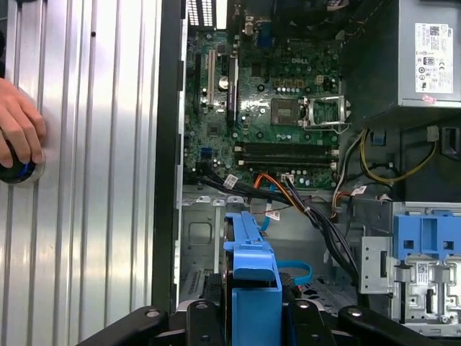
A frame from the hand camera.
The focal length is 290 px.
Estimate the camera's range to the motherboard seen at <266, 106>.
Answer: 45.0cm
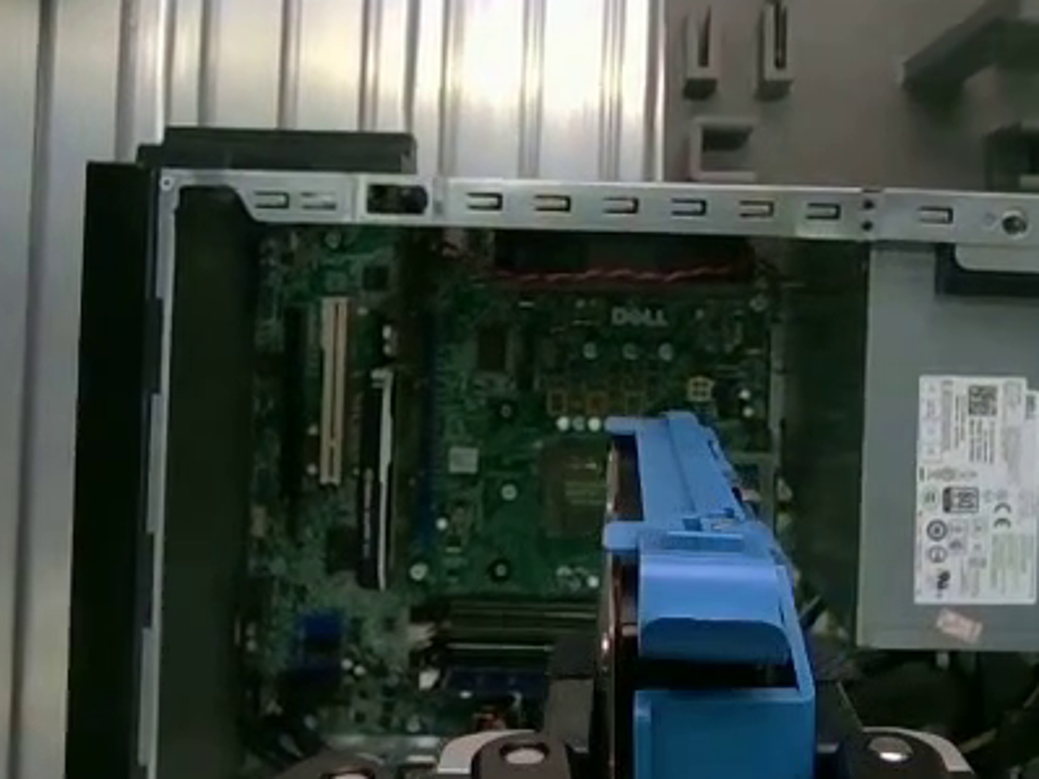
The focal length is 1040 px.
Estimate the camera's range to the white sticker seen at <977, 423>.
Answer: 35.3cm
